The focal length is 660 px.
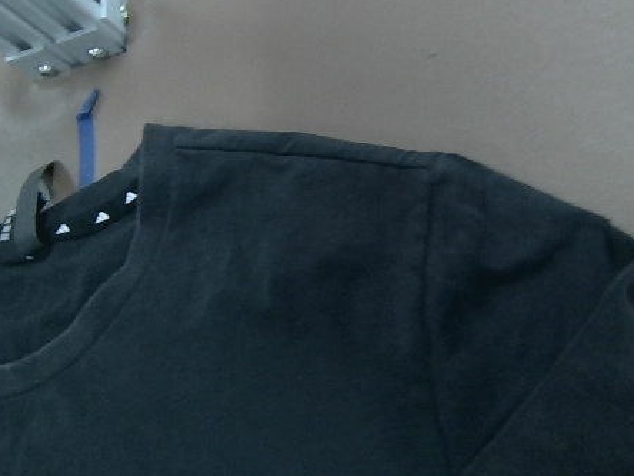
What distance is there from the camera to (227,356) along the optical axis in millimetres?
281

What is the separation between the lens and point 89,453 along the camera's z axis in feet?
0.962

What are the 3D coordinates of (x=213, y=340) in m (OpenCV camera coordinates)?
(-0.044, 0.044, 0.286)

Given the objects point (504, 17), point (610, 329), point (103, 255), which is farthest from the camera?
point (103, 255)

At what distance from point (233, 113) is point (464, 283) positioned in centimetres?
14.3

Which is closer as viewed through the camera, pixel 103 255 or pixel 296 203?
pixel 296 203

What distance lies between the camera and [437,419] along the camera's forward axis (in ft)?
0.767

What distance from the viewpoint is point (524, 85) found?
10.52 inches

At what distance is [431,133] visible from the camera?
27.8cm

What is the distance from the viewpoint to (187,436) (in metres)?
0.277

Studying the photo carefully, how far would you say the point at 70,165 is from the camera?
35.4cm

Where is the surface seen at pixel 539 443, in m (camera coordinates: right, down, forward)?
(0.075, 0.069, 0.218)

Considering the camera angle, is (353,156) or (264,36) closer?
(353,156)

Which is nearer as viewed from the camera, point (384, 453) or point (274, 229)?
point (384, 453)

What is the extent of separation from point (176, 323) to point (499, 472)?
151mm

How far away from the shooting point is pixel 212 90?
1.082ft

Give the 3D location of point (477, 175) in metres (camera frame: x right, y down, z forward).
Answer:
(0.064, -0.025, 0.261)

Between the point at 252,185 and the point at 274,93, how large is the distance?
0.048 metres

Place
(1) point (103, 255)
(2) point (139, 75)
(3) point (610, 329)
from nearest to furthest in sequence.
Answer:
(3) point (610, 329), (1) point (103, 255), (2) point (139, 75)

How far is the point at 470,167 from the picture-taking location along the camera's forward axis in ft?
0.861

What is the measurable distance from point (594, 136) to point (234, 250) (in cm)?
15.7

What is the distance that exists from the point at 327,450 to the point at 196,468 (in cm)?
6.1

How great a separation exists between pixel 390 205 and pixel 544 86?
0.078 meters
